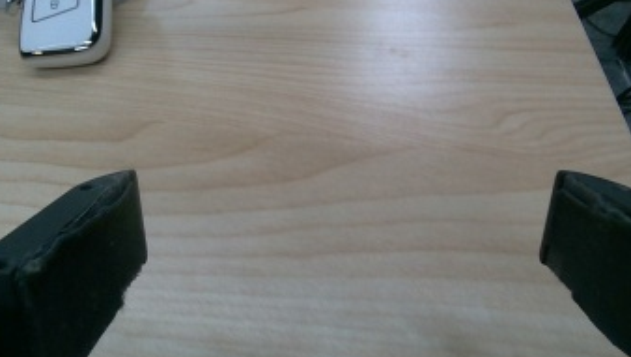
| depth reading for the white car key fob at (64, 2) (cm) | 18.7 |
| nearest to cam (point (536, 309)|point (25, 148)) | point (536, 309) |
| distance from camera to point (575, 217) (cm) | 7.8 |
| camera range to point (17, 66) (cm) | 19.6 |
